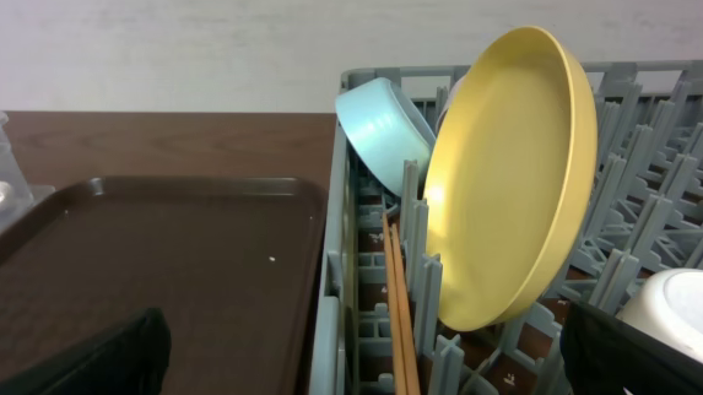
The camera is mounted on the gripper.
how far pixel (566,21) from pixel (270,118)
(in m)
0.428 m
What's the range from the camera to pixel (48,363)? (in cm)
6.7 cm
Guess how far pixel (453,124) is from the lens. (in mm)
303 mm
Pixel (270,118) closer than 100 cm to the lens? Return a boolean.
true
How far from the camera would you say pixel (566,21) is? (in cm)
51.3 cm
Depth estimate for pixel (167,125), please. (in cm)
59.3 cm
